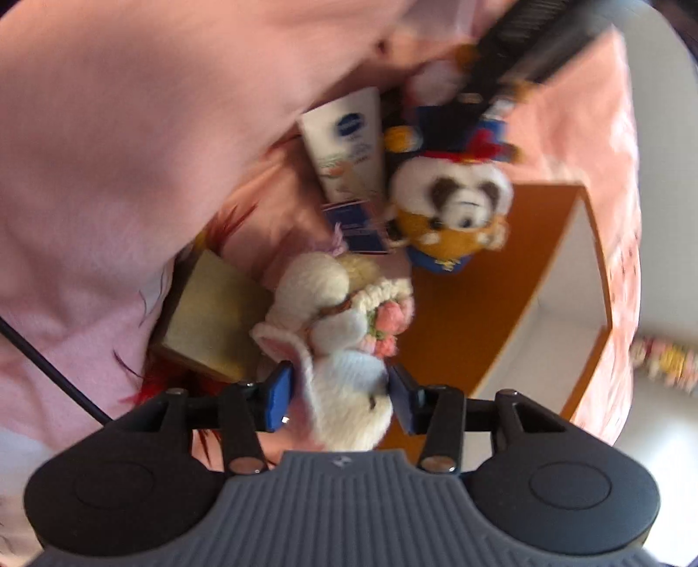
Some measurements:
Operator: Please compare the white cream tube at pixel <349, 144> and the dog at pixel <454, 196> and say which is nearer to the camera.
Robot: the dog
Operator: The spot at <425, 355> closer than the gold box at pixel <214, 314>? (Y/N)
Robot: N
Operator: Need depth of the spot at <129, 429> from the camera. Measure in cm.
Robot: about 6.3 centimeters
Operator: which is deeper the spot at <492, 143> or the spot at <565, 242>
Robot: the spot at <565, 242>
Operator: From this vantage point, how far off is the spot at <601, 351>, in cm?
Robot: about 27.6 centimeters
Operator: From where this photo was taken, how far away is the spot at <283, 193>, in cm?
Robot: about 21.0 centimeters
